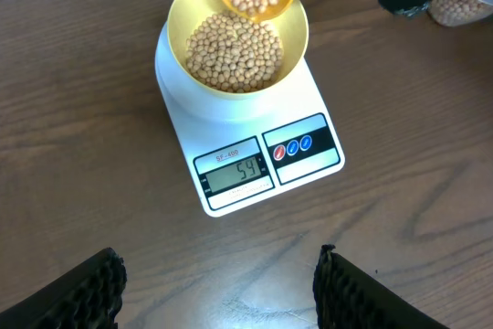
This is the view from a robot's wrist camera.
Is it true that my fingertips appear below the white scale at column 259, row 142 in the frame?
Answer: Yes.
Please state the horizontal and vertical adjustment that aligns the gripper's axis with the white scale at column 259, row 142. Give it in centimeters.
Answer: Right by 3.7 cm; down by 3.7 cm.
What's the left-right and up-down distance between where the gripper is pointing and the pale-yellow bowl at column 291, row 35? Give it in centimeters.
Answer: Right by 6.3 cm; up by 6.0 cm.
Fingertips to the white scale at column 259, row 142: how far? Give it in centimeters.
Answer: ~21.1 cm.
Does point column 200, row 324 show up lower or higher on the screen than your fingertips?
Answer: Lower.
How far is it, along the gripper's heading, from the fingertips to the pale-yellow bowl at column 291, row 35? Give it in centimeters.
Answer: ~22.2 cm.
